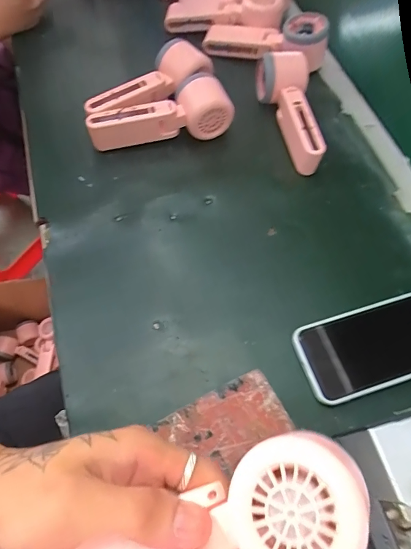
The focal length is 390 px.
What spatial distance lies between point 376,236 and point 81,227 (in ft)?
1.066

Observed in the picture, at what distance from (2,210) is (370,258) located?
1.262m

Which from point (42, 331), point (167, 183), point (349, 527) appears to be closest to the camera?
point (349, 527)

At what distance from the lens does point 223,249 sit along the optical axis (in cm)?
42.6

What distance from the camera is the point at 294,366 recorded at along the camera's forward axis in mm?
363

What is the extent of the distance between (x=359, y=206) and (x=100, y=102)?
0.328 m

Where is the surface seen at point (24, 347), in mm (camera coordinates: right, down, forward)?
(-490, 196, 1050)

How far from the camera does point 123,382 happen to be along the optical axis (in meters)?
0.370

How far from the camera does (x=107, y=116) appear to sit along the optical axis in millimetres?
452

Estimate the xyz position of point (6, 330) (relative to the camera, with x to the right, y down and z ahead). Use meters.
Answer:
(-0.545, 0.152, 1.065)

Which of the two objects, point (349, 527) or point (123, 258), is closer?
point (349, 527)

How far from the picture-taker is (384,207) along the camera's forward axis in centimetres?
44.4

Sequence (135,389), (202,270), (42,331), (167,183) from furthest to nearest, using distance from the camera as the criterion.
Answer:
1. (42,331)
2. (167,183)
3. (202,270)
4. (135,389)

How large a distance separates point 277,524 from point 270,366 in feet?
0.672

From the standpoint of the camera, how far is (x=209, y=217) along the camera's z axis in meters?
0.441

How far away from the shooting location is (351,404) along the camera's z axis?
347mm

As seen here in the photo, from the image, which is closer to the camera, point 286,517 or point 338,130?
point 286,517

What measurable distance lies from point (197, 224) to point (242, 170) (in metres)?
0.097

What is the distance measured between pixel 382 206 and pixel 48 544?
0.433 metres

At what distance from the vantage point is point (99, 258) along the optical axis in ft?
1.327

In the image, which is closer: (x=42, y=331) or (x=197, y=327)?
(x=197, y=327)

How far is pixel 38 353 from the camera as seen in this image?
1.027 metres

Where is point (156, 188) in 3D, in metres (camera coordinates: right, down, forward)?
(-0.057, -0.100, 0.456)
